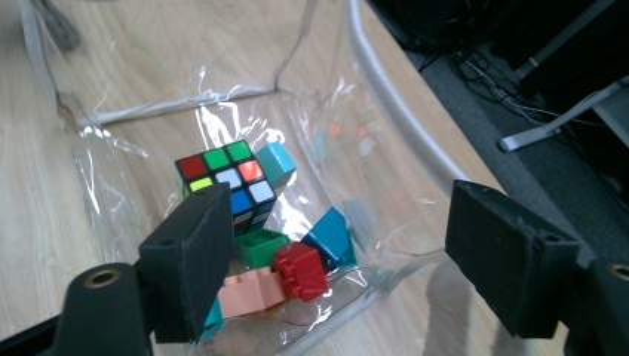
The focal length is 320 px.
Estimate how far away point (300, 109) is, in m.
0.361
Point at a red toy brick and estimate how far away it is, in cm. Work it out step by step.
Pixel: (297, 264)
Opposite edges: (289, 244), (314, 297)
Size in the image = √((314 - 289)² + (297 - 244)²) = 59 px
True size ≈ 3.9 cm
Depth = focal length · true size / size in the image = 320 · 3.9 / 59 = 21.2 cm
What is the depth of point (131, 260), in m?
0.237
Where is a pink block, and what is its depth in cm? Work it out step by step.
Pixel: (252, 291)
Opposite edges: (220, 299), (280, 284)
Size in the image = √((280 - 220)² + (299 - 284)²) = 62 px
True size ≈ 3.9 cm
Depth = focal length · true size / size in the image = 320 · 3.9 / 62 = 20.1 cm
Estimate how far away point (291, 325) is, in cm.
25.4
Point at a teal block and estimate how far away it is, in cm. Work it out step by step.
Pixel: (276, 160)
Opposite edges: (267, 144), (287, 182)
Size in the image = √((287 - 267)² + (182 - 144)²) = 43 px
True size ≈ 3.9 cm
Depth = focal length · true size / size in the image = 320 · 3.9 / 43 = 29.0 cm
